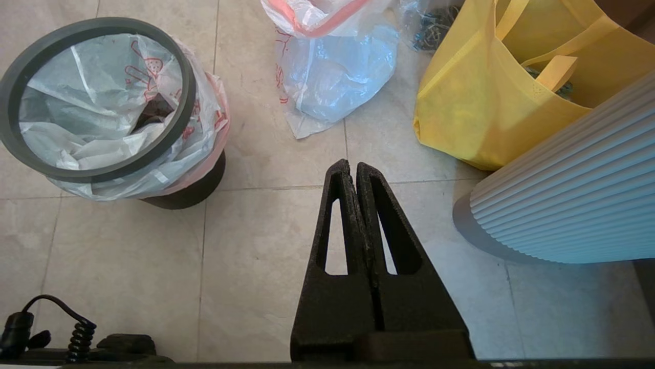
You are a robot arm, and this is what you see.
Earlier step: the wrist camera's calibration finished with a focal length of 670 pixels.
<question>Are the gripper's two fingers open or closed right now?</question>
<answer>The two fingers are closed, with their tips nearly touching.</answer>
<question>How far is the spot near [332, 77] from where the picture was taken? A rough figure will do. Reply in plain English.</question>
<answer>66 centimeters from the camera.</answer>
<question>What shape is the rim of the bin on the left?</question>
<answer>Round, like a ring</answer>
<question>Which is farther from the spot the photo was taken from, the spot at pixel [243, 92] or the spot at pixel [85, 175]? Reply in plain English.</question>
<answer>The spot at pixel [243, 92] is more distant.</answer>
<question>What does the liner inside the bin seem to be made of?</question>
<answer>Thin plastic</answer>
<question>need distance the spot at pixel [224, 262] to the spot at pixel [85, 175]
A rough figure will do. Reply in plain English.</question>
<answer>It comes to 29 centimeters.</answer>
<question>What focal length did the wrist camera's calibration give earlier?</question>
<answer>670 pixels</answer>
